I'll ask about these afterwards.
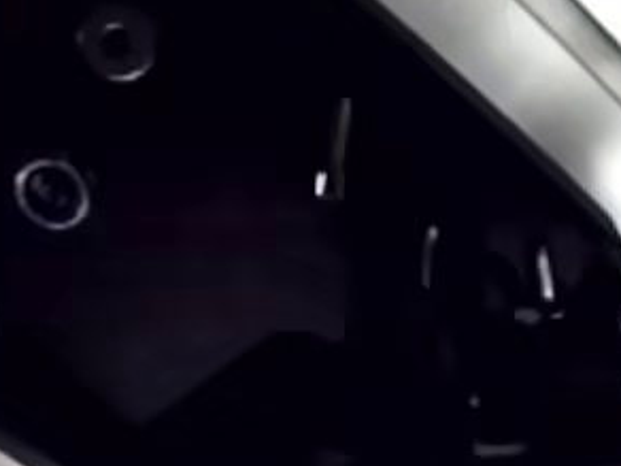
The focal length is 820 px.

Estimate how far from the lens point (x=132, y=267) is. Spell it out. Nineteen centimetres
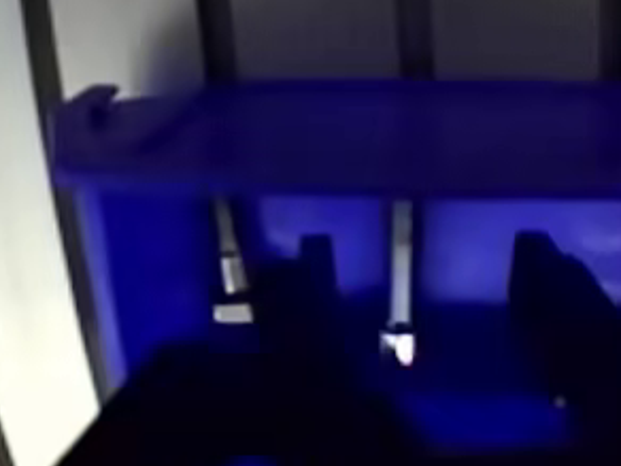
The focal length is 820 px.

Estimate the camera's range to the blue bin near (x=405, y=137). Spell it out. Sixteen centimetres
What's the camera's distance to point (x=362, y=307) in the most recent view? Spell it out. Twenty-two centimetres
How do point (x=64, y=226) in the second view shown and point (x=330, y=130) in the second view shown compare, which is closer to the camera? Point (x=330, y=130) in the second view shown
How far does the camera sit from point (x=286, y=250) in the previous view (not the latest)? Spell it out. Nineteen centimetres
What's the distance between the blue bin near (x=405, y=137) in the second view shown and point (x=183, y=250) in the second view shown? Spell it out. Eight centimetres
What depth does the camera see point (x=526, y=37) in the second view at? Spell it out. Nineteen centimetres
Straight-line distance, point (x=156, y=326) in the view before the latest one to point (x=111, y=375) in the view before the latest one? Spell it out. Two centimetres
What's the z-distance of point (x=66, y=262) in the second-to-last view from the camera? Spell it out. Nineteen centimetres
